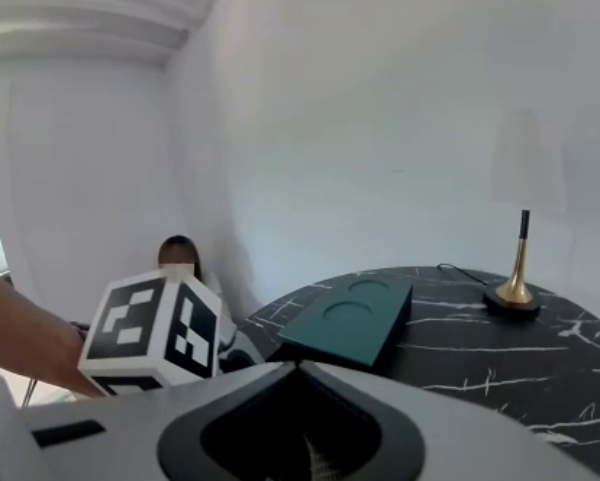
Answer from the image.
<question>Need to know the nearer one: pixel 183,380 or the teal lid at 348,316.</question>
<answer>pixel 183,380</answer>
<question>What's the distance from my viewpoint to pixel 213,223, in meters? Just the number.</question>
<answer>1.182</answer>
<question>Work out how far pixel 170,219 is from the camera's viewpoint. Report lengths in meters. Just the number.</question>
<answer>1.283</answer>
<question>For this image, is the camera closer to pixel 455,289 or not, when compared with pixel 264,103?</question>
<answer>Yes</answer>
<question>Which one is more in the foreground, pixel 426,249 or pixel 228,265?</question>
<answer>pixel 426,249</answer>
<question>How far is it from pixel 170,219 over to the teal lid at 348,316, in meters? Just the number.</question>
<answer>1.338</answer>
